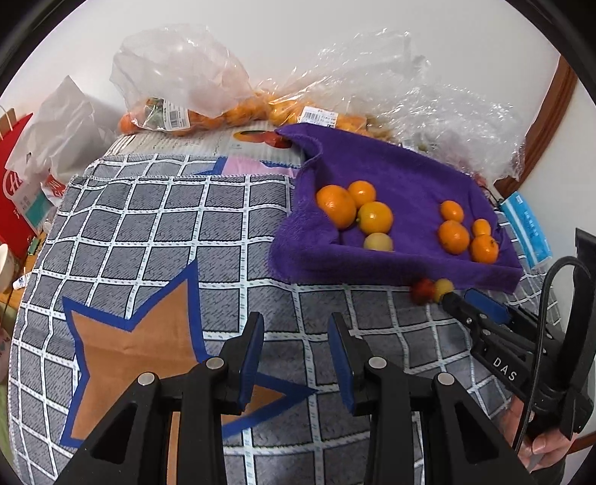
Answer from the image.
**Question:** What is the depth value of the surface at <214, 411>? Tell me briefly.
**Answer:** It's about 52mm away.

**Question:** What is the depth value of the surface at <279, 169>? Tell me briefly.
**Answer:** It's about 257mm away.

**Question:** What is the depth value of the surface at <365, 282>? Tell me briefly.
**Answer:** It's about 186mm away.

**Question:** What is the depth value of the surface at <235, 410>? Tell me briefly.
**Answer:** It's about 61mm away.

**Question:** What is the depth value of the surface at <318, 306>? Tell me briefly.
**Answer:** It's about 169mm away.

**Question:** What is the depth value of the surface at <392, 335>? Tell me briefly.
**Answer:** It's about 165mm away.

